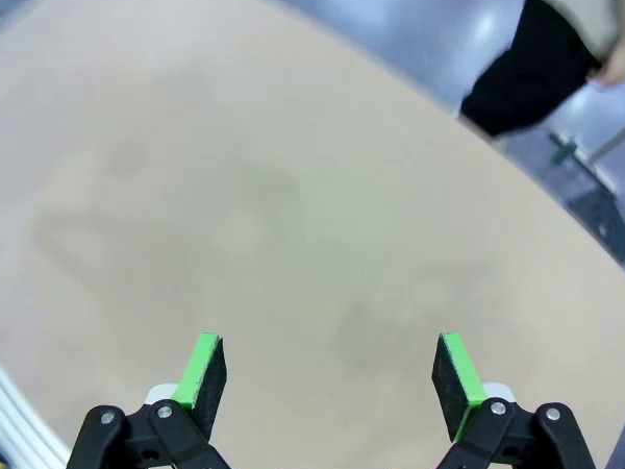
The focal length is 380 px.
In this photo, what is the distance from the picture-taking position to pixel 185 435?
3.31 inches

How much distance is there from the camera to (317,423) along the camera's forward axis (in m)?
0.33

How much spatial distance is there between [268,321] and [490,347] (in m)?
0.24

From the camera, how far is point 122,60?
0.45 metres

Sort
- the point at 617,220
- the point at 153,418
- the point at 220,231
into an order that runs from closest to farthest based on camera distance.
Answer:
the point at 153,418, the point at 220,231, the point at 617,220

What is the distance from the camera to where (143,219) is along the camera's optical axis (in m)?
0.38

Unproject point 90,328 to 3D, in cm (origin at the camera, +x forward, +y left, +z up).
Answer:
(34.1, 23.3, -9.8)

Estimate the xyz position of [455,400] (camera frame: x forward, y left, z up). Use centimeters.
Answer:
(10.7, -4.6, -5.3)

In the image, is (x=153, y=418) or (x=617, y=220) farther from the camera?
(x=617, y=220)

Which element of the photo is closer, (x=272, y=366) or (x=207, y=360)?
(x=207, y=360)

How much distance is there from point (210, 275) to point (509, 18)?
2.38m

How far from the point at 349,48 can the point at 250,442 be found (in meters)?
0.49

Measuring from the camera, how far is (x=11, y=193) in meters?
0.38

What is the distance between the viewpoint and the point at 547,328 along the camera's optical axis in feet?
1.23

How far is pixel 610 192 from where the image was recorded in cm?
151.4

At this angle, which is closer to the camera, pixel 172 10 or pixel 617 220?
pixel 172 10

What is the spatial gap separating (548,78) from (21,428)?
1.17 m

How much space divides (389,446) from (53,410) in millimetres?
355

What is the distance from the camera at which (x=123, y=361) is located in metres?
0.33

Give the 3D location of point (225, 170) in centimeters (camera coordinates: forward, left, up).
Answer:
(40.5, 9.5, 7.0)

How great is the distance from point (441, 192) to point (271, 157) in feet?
0.65

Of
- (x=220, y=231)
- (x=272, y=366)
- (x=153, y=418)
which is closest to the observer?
(x=153, y=418)

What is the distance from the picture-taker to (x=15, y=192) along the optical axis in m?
0.38
